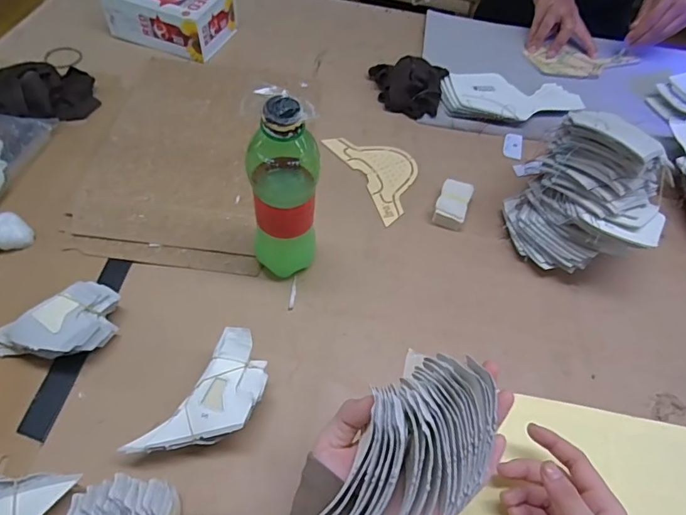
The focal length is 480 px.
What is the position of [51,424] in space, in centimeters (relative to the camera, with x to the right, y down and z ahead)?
(-24.1, 13.8, 40.9)

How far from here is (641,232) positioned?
42.8 cm

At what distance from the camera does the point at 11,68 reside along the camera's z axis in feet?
2.009

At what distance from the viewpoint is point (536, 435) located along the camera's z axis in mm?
374

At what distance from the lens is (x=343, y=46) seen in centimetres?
75.4

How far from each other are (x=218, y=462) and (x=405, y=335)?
0.650 ft

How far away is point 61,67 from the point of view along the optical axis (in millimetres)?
656

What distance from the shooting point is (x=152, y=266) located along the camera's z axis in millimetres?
503

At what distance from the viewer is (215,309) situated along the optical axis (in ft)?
1.561

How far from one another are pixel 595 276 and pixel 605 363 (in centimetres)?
9.8

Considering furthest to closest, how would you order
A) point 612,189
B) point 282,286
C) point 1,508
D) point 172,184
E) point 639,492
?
point 172,184, point 282,286, point 612,189, point 639,492, point 1,508

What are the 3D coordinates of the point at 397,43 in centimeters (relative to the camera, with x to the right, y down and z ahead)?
(8.8, -34.1, 75.6)

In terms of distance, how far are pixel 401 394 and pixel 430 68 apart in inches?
20.40

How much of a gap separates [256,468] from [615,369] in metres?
0.341

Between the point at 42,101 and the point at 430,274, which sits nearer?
the point at 430,274

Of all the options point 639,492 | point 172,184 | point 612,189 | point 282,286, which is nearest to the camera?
point 639,492

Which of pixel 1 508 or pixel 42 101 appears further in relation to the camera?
pixel 42 101

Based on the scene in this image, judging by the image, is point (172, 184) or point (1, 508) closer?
point (1, 508)

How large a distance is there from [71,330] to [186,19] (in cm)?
45.8

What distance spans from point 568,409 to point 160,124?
0.562 meters

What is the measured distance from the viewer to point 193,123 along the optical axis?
2.010 feet

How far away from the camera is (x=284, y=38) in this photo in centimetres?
75.2

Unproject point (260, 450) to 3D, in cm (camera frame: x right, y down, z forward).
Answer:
(-6.8, 16.0, 39.9)
